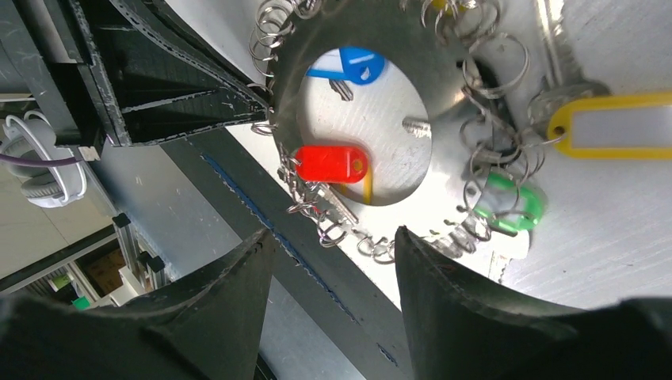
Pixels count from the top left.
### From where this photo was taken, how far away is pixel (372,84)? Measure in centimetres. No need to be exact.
17

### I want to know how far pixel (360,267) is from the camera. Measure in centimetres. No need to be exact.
25

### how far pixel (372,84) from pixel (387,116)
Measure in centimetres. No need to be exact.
2

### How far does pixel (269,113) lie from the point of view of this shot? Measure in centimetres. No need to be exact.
21

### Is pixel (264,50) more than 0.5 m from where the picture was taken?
No.

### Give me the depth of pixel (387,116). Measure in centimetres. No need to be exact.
17

